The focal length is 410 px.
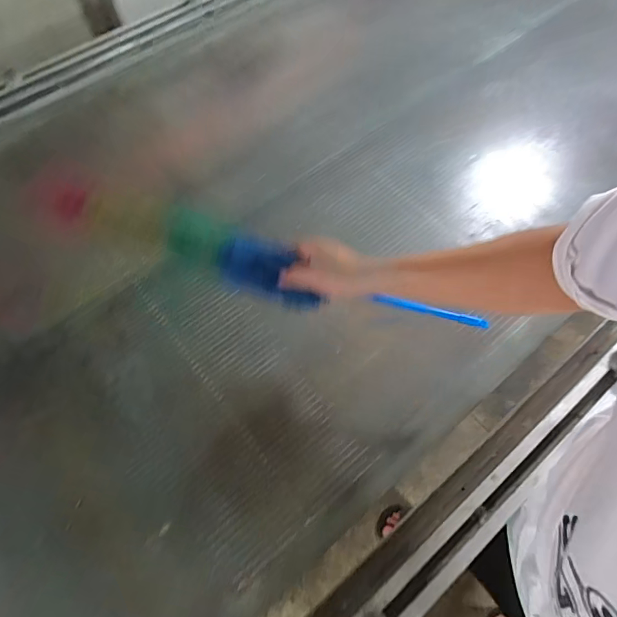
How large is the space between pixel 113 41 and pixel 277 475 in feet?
3.59

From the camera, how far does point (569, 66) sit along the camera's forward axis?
973mm

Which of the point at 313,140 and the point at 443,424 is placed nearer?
the point at 443,424

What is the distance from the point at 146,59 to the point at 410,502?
145.4cm

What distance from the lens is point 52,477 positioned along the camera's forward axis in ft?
2.04

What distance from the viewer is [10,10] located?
1606 mm

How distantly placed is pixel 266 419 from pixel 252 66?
0.87 meters

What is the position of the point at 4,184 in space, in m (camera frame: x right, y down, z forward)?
(-0.670, -0.272, 0.905)

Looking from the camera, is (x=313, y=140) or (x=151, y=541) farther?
(x=313, y=140)

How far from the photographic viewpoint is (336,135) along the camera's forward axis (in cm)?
105.6

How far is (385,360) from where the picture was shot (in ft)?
2.23

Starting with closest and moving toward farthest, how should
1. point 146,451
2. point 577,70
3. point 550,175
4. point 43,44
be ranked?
point 146,451, point 550,175, point 577,70, point 43,44

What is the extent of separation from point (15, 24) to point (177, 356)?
1822 mm

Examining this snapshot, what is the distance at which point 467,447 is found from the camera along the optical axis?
137.4 centimetres

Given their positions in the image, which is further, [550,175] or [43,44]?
[43,44]

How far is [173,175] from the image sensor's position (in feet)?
2.90

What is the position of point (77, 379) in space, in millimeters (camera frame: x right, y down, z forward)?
(-379, 117, 676)

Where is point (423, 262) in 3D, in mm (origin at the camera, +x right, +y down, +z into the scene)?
(139, -56, 500)

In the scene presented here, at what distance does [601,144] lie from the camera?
861 millimetres

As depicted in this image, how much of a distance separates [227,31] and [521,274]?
0.95 metres

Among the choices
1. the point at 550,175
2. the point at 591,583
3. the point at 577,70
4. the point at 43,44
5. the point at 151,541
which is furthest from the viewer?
the point at 43,44

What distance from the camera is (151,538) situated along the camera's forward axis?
1.866ft

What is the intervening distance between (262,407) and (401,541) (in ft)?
0.88
